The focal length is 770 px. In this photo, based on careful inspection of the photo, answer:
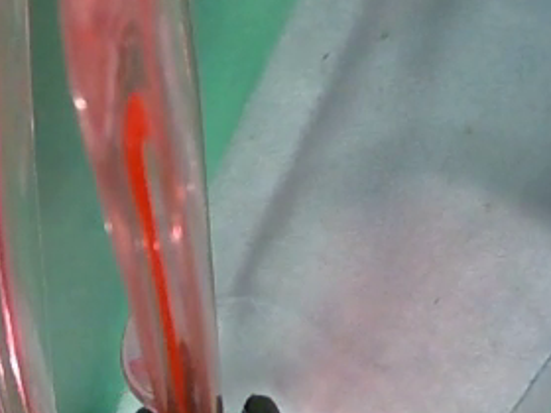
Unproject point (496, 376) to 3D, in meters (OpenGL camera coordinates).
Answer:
(0.033, -0.026, -0.122)

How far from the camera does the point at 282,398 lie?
0.503ft

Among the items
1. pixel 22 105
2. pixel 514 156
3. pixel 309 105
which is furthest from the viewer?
pixel 309 105

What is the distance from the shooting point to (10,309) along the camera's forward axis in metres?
0.112

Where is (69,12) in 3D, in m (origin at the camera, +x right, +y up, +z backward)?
(-0.025, 0.024, -0.091)

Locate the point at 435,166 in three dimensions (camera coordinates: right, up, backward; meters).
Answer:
(0.025, 0.007, -0.128)

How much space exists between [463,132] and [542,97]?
0.014m

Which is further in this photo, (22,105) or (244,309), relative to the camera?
(244,309)

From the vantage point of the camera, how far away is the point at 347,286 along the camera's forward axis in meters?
0.143

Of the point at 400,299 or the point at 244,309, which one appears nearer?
the point at 400,299

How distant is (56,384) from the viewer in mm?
128

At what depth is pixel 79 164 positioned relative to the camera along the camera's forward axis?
0.107m

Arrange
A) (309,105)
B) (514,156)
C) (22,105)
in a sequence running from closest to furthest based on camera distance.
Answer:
(22,105), (514,156), (309,105)

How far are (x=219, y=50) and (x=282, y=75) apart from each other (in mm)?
16

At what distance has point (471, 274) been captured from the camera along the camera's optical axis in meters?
0.125

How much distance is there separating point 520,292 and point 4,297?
0.076 meters

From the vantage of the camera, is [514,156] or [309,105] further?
[309,105]

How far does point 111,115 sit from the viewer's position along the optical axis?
0.098m

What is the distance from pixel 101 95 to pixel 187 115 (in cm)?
1.3

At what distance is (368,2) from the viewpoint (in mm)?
131

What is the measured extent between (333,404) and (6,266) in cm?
6.8

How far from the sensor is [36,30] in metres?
0.092

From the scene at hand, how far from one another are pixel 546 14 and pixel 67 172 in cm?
7.1
